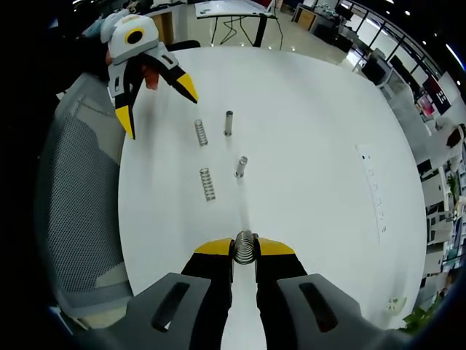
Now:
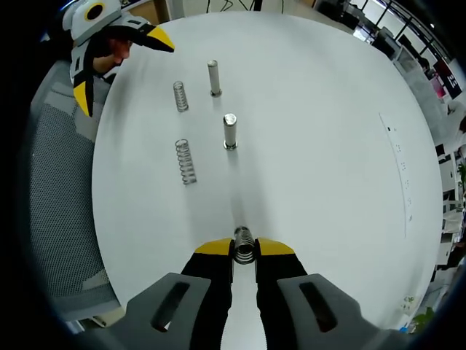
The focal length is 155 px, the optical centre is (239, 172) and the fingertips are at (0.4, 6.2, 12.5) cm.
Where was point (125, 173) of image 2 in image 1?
[155, 189]
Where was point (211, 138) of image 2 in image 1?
[225, 168]
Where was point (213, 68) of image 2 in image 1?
[229, 116]
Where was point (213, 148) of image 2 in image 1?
[226, 176]
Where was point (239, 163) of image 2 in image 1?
[245, 187]
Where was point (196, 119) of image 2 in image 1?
[214, 153]
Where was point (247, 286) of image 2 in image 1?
[247, 287]
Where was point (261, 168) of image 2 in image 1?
[260, 191]
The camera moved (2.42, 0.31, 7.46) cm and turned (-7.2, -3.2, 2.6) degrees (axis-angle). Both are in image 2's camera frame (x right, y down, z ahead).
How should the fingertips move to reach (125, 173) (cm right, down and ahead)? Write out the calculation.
Match in image 1: (155, 189)
Lens distortion: too large to triangulate
Depth by eye ≈ 16.6 cm
Right of the camera ≈ -15.2 cm
Down from the camera ≈ 0.1 cm
From the fingertips = (right, down, depth) − fingertips = (-15.2, 0.1, 16.6) − (0.4, 6.2, 12.5) = (-15.6, -6.1, 4.1) cm
Would the fingertips close on that exact spot? no
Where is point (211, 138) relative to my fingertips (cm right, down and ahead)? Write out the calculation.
Match in image 1: (225, 168)
Lens distortion: small
With the camera's turn undone = (225, 168) rotated by (7.2, 3.2, -2.6) degrees = (233, 149)
Parallax in x = 233 − 211 = 22 px
Pixels from centre = 233 − 239 = -6 px
Depth = (focal length × move right − pixels from centre × move ahead) ÷ parallax = (155 × 2.42 − (-6) × 7.46) ÷ 22 = (375.1 − (-44.76)) ÷ 22 = 419.86 ÷ 22 = 19.1 cm
Right of the camera = (x − centre x) × depth ÷ focal length = (211 − 239) × 19.1 ÷ 155 = -3.5 cm
Down from the camera = (y − centre y) × depth ÷ focal length = (138 − 172) × 19.1 ÷ 155 = -4.2 cm
From the fingertips = (right, down, depth) − fingertips = (-3.5, -4.2, 19.1) − (0.4, 6.2, 12.5) = (-3.9, -10.4, 6.6) cm
Would the fingertips close on that exact spot? no
